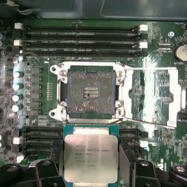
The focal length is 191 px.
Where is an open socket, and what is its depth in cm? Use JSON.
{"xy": [90, 93], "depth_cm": 23.5}
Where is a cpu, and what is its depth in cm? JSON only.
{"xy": [90, 151], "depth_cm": 15.0}
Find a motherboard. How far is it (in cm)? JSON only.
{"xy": [157, 87], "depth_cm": 23.7}
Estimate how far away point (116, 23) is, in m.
0.238
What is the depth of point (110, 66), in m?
0.236
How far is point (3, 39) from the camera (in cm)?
23.9
